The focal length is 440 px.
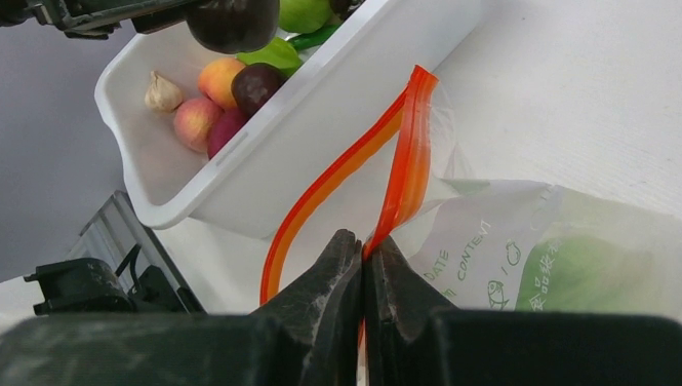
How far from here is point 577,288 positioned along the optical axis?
331 millimetres

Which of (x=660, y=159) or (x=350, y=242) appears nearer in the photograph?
(x=350, y=242)

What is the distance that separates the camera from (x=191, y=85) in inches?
24.11

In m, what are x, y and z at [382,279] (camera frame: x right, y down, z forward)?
(0.010, 0.020, 0.102)

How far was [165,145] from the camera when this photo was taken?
539 millimetres

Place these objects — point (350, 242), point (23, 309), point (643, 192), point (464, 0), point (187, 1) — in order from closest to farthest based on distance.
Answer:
point (350, 242), point (187, 1), point (643, 192), point (23, 309), point (464, 0)

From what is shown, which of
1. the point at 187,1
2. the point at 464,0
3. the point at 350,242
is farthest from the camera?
the point at 464,0

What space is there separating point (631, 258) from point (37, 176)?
75.0cm

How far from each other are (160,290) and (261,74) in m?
0.291

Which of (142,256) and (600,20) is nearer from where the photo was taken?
(600,20)

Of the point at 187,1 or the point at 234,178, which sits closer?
the point at 187,1

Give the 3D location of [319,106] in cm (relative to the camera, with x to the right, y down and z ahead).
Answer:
(-1.9, -7.9, 40.5)

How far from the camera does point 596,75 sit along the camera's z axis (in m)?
0.392

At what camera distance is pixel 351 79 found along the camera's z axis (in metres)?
0.407

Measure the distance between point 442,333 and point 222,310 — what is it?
505mm

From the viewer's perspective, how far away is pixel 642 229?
32.4cm

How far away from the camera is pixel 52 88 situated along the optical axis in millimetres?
624

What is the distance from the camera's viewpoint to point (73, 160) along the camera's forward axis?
2.240 ft

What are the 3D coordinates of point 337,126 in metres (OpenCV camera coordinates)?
(-0.002, -0.066, 0.442)

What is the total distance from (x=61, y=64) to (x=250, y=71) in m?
0.277

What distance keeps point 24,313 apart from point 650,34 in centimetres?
60.5

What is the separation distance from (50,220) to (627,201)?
2.533 ft

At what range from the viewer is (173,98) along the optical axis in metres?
0.581
